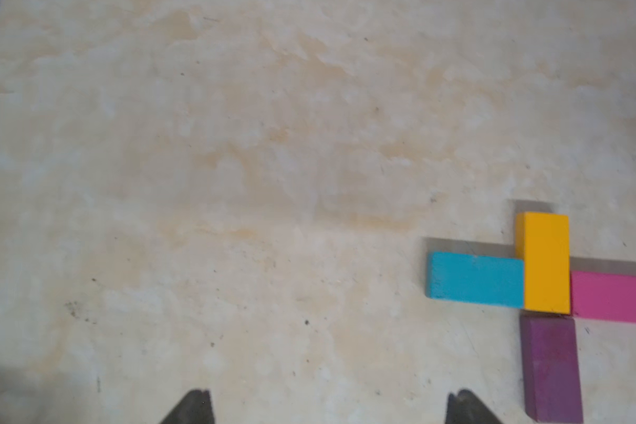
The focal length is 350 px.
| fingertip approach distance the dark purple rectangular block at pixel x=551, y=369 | 8.8 cm |
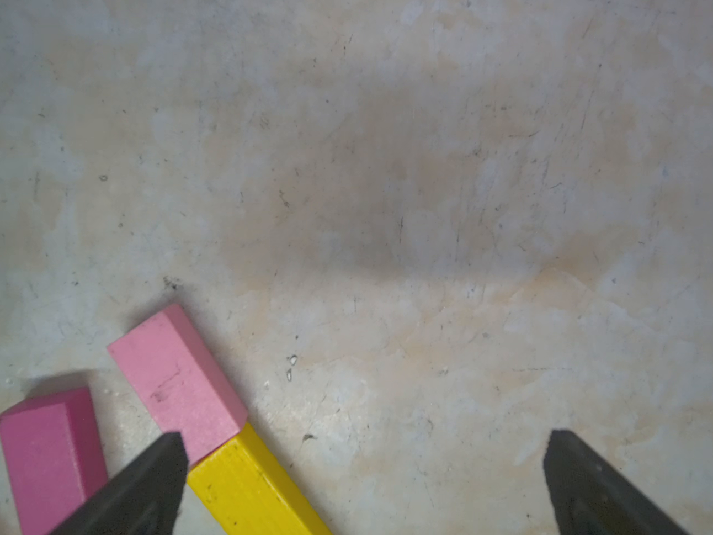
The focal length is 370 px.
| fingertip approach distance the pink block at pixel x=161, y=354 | 5.2 cm |
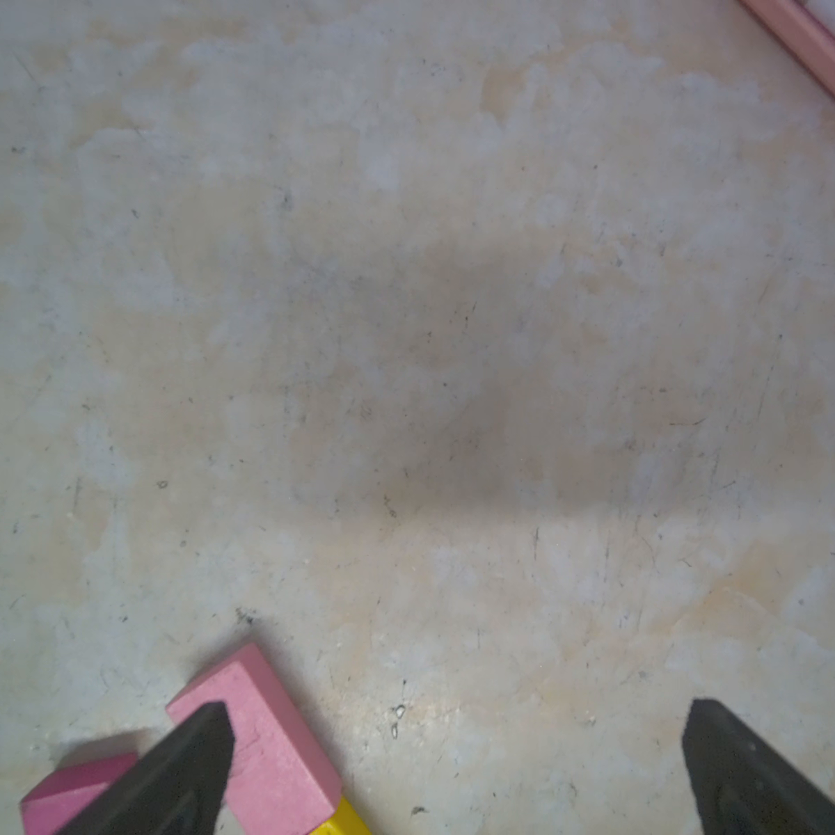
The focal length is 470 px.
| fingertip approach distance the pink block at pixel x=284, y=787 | 2.7 cm |
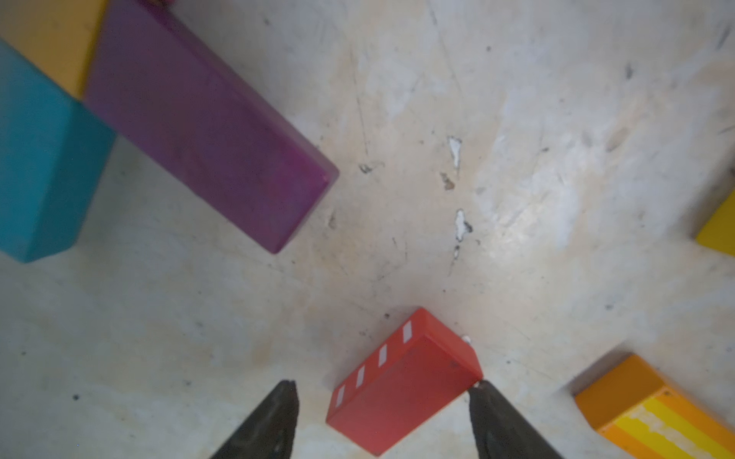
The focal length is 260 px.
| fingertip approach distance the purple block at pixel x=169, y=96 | 0.7 cm |
